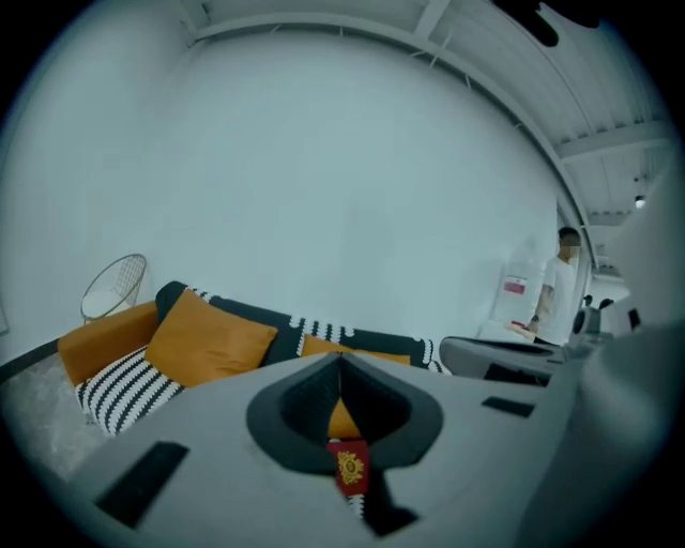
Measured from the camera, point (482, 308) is eight hundred forty-two millimetres away.
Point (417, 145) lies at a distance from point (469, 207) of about four hundred sixty-two millimetres.
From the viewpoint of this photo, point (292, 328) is six hundred eighty-one millimetres away.
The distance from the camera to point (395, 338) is seven hundred sixty-four millimetres.
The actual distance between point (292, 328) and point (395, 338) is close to five hundred five millimetres.
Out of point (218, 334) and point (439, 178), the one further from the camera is point (439, 178).
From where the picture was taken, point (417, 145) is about six hundred ninety-three millimetres away.
